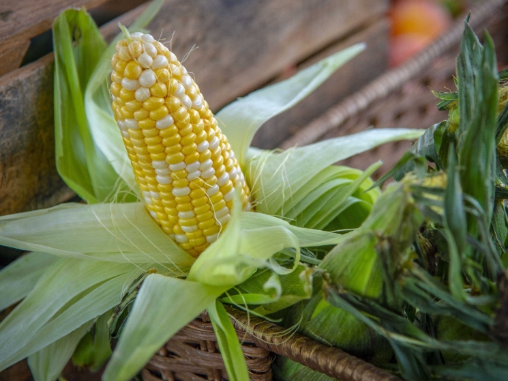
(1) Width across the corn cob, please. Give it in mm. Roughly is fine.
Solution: 54 millimetres
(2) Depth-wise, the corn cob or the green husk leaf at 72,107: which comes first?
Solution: the corn cob
